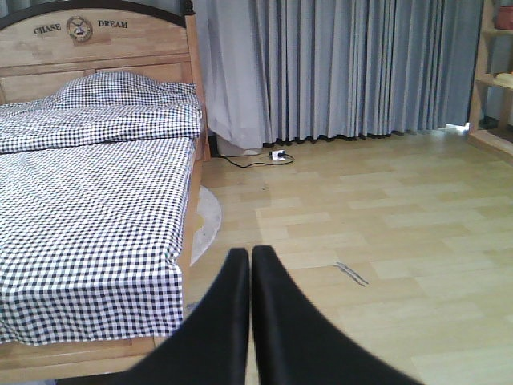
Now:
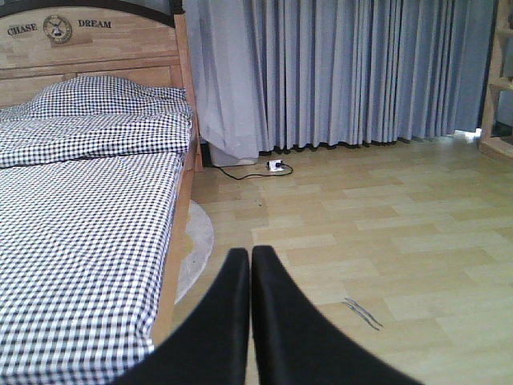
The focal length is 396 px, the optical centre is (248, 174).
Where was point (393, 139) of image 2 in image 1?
[388, 132]
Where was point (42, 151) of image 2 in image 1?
[72, 136]
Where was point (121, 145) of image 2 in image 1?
[141, 130]
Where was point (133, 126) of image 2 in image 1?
[151, 114]
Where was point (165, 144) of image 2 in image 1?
[179, 130]
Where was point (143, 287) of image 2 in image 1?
[170, 232]
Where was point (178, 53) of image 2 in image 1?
[188, 51]
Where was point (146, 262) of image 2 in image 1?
[171, 215]
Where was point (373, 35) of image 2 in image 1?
[369, 35]
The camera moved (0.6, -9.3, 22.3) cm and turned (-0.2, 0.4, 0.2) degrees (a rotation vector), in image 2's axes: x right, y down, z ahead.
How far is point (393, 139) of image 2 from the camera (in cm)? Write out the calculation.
In image 1: (388, 132)
Lens distortion: small
Corrected for the turn = (388, 132) rotated by (0.2, -0.4, -0.2) degrees = (385, 130)
Disparity in y = 130 - 139 = -9 px, too small to triangulate
Depth ~ 295.3 cm
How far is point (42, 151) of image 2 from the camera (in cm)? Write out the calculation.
In image 1: (72, 136)
Lens distortion: small
Corrected for the turn = (72, 136) rotated by (0.2, -0.4, -0.2) degrees = (68, 135)
Disparity in x = 68 - 42 = 26 px
Pixels from centre = 68 - 248 = -180 px
Depth = (focal length * move right - pixels from centre * move ahead) / disparity = (396 * 0.6 - (-180) * 22.3) / 26 = (237.6 - (-4014)) / 26 = 4251.6 / 26 = 163.5 cm
